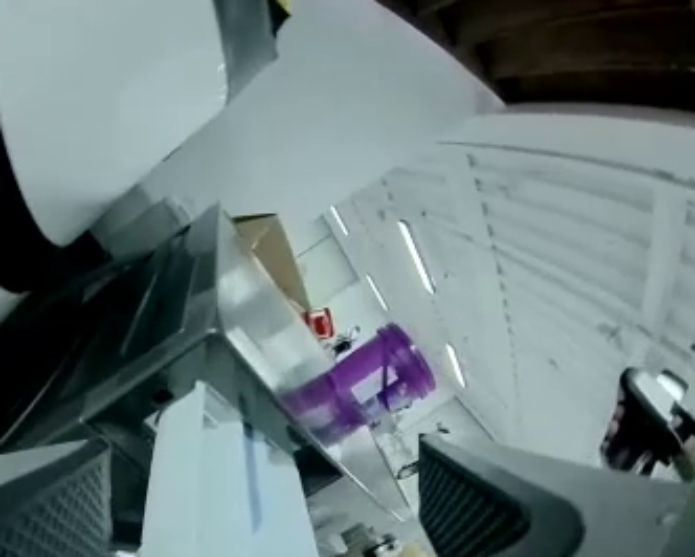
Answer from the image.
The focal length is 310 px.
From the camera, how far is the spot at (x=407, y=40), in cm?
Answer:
146.3
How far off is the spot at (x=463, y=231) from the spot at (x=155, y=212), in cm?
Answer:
307.2
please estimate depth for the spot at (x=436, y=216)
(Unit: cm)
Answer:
376.7
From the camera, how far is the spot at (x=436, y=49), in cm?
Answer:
154.0
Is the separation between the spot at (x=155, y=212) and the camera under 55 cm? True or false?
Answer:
false
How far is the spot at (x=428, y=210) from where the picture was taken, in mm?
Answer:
3843
